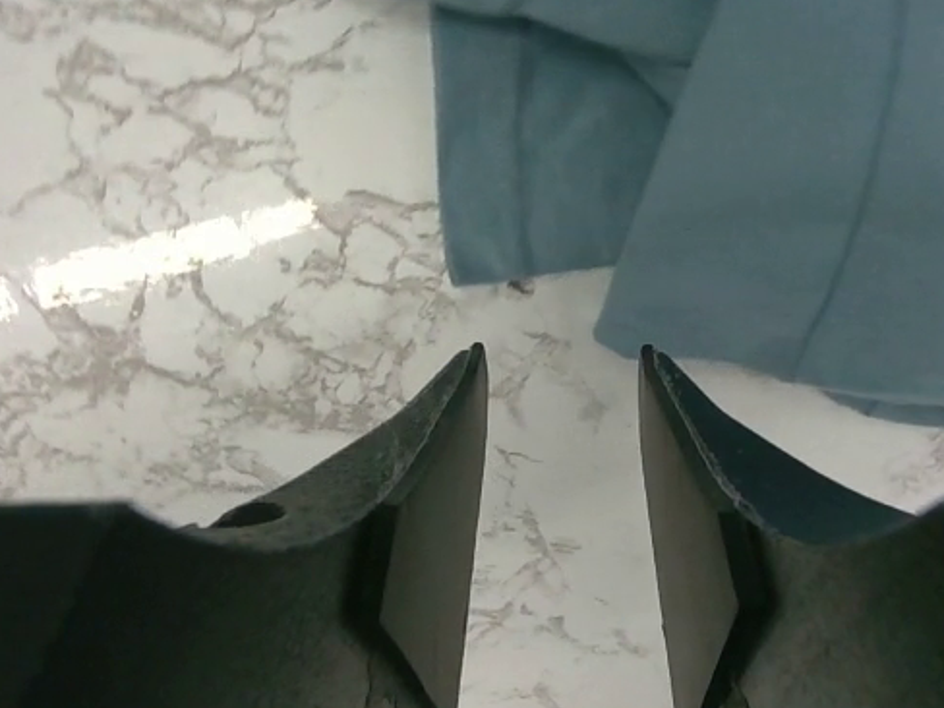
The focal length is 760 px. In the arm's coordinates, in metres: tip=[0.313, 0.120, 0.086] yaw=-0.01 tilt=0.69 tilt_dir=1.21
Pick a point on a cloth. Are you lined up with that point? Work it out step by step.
Cloth: at (912, 190)
Spot straight below the gripper: (491, 290)
Offset right in the image ≈ 0.090 m
Offset up in the image ≈ 0.033 m
Image right, in the arm's axes = (cos(yaw), sin(yaw)) = (cos(-0.01), sin(-0.01)) = (1.000, -0.010)
Image up, in the arm's axes = (-sin(yaw), cos(yaw)) = (0.010, 1.000)
Move = offset right × image right + offset up × image up = 0.090 × (1.000, -0.010) + 0.033 × (0.010, 1.000) = (0.090, 0.032) m
New position = tip + move = (0.313, 0.120) + (0.090, 0.032) = (0.403, 0.152) m
Length of the move = √(0.090² + 0.032²) = 0.096 m
Lined up (within 0.02 m)? 0.096 ≥ 0.02, so no
